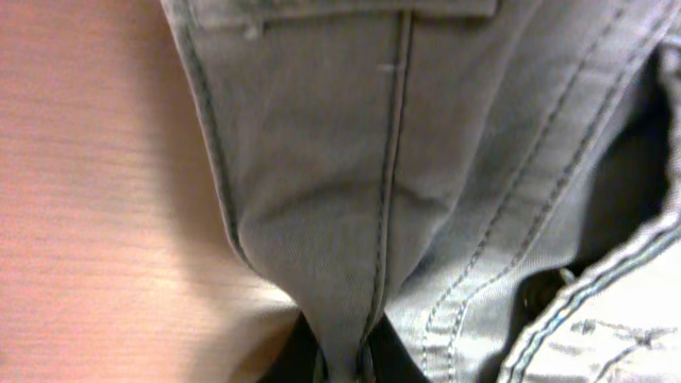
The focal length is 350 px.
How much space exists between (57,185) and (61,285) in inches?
1.18

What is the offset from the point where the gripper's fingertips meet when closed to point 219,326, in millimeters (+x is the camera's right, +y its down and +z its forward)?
(-36, 6, 8)

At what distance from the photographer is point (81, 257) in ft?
0.295

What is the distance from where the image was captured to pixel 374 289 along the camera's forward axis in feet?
0.327

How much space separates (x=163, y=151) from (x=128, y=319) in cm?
5.3

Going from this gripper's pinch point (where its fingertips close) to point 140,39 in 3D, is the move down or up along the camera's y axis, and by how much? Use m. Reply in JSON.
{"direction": "up", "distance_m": 0.066}

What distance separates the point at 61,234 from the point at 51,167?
0.018 metres

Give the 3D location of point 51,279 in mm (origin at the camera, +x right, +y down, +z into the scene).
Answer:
(-78, 23, 92)

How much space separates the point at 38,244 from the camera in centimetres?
8.7

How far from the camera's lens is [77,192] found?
0.083 m

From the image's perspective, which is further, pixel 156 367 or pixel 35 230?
pixel 156 367

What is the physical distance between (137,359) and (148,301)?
0.91 inches

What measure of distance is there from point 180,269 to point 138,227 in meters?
0.016

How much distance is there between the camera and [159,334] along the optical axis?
0.102m

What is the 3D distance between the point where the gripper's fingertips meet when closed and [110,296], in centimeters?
6.4

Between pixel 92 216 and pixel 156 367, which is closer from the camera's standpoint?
pixel 92 216

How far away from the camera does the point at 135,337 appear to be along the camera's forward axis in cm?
10.2

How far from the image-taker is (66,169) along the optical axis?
0.265 feet

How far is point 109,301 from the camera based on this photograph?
96 millimetres

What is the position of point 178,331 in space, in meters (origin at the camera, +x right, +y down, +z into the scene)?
(-0.049, 0.041, 0.102)

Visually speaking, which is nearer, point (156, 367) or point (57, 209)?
point (57, 209)

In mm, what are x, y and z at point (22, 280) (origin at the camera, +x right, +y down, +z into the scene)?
(-85, 23, 91)

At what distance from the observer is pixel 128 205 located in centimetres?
8.6
